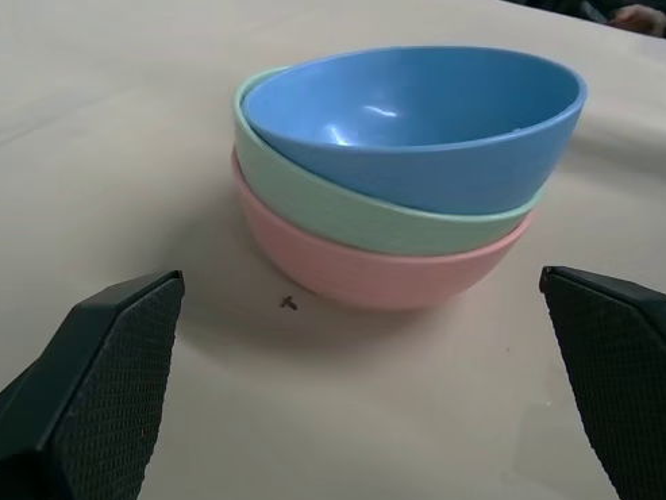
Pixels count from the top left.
[request] Depth reading at the green bowl located at x=350, y=211? (in cm)
[reply] 19.0 cm.
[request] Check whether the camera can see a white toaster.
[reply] No.
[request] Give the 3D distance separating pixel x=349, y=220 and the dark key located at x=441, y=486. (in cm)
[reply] Dark key not found.
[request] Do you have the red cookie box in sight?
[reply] No.
[request] distance from camera to pixel x=595, y=327? (in cm)
[reply] 8.5 cm.
[request] Give the pixel coordinates of the blue bowl.
[reply] x=424, y=122
